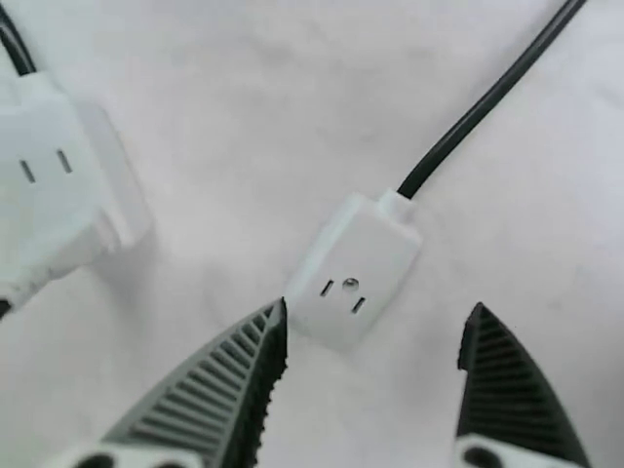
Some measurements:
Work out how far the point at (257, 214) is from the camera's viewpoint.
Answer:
Approximately 15.4 centimeters.
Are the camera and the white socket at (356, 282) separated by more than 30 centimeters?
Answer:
no
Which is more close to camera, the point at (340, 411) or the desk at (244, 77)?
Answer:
The closer one is the desk at (244, 77).
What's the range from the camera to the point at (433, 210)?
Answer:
That's 15.1 centimeters.
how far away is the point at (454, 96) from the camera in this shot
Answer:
The point at (454, 96) sits about 13.7 centimeters away.
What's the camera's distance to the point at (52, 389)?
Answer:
I'd estimate 18.4 centimeters.
